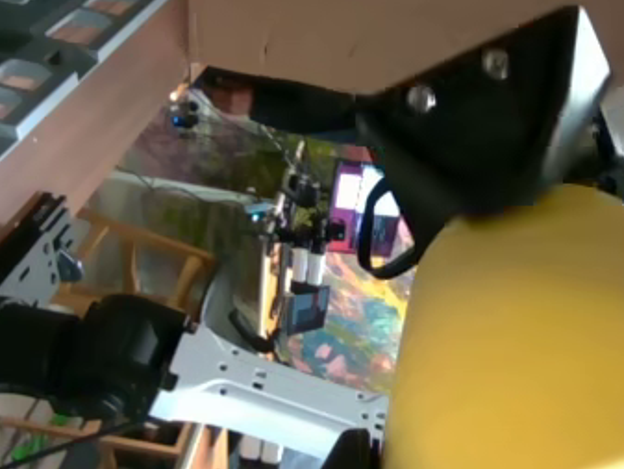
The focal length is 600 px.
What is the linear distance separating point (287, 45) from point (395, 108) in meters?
0.88

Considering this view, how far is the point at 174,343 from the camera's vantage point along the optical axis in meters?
0.46

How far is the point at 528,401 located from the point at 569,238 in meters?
0.04

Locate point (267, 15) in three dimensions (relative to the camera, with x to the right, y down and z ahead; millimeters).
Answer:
(-66, -342, 962)

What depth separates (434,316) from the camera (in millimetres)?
89

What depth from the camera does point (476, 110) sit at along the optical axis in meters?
0.14

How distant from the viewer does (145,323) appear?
45.5cm

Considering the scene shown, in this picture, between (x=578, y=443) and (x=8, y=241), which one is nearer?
(x=578, y=443)

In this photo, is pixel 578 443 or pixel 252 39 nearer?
pixel 578 443

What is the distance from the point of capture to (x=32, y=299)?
0.53 meters

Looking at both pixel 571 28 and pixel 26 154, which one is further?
pixel 26 154

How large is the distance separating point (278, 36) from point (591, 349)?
38.34 inches

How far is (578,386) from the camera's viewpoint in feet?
0.20

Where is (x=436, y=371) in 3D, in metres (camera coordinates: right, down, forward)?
(0.017, 0.018, 0.078)

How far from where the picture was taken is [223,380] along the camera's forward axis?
17.81 inches

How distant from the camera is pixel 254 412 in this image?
1.513 ft

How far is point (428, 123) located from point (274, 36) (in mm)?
888

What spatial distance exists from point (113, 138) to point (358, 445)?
692mm

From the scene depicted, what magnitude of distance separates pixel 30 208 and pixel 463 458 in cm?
56.7

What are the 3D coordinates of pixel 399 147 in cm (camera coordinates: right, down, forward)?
(2.1, -2.1, 14.3)

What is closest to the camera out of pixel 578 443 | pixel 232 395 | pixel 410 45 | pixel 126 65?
pixel 578 443

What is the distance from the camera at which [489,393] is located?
2.67 inches

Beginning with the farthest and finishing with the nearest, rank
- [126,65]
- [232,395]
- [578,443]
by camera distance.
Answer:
[126,65], [232,395], [578,443]
